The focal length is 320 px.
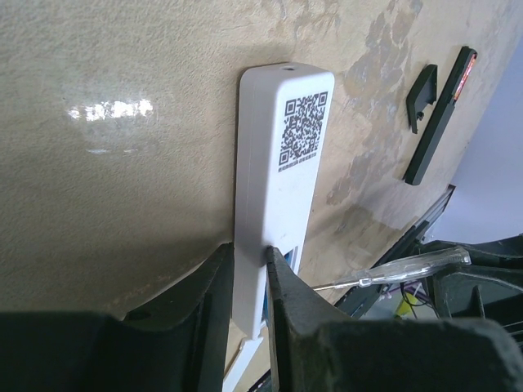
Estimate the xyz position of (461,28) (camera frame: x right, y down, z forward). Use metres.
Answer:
(0.178, -0.156, 0.287)

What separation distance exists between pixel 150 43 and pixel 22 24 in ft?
0.09

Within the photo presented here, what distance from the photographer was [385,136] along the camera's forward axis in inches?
10.25

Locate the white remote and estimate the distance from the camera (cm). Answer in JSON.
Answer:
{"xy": [286, 180], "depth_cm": 13.0}

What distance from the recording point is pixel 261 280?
0.511 ft

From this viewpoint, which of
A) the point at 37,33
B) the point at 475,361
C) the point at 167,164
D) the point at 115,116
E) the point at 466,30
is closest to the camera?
the point at 475,361

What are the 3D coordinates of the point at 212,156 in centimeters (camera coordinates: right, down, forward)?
(-2.1, -1.6, 12.3)

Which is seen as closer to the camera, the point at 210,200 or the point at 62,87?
the point at 62,87

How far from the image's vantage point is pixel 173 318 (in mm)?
69

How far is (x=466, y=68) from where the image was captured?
32.3 cm

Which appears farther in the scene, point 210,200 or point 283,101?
point 210,200

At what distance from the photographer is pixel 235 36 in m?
0.11

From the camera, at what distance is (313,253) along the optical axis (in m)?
0.25

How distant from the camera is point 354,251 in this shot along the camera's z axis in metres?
0.34

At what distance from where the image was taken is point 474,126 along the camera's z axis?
2.046ft

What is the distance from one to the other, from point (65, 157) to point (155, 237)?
45 mm

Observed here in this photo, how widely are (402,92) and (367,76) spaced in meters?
0.07

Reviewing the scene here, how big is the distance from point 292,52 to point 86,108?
0.279ft
